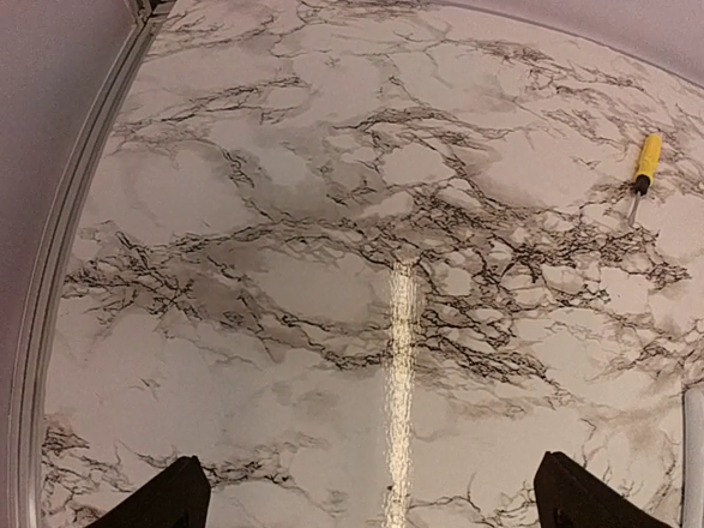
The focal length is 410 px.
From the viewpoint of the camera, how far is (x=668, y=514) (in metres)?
0.219

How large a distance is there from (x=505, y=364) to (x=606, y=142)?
26.1 cm

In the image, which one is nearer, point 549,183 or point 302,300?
point 302,300

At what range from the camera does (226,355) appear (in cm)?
24.9

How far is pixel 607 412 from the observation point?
9.83 inches

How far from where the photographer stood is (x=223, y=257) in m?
0.272

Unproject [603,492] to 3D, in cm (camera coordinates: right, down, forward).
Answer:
(5.2, 4.8, 6.4)

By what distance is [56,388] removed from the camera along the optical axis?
9.00 inches

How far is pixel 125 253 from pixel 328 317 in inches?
6.21

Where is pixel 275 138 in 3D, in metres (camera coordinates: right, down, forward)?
(-0.062, -0.100, 0.310)

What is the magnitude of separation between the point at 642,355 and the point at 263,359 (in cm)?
29.5

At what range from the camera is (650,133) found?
35.9 centimetres

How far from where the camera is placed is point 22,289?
259 mm

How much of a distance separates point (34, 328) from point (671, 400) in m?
0.515

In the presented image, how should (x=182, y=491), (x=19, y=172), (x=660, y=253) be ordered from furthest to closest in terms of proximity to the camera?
(x=660, y=253) > (x=19, y=172) > (x=182, y=491)

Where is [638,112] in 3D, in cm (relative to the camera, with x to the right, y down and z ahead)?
(33.4, -18.1, 37.0)

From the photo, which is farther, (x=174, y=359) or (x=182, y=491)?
(x=174, y=359)

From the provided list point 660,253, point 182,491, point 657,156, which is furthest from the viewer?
point 657,156

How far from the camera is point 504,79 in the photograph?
35.8 centimetres

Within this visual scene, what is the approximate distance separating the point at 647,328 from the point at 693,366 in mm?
71

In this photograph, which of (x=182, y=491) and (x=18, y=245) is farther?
(x=18, y=245)

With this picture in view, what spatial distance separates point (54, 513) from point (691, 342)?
1.768 feet

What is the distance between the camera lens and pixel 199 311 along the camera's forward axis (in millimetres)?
258
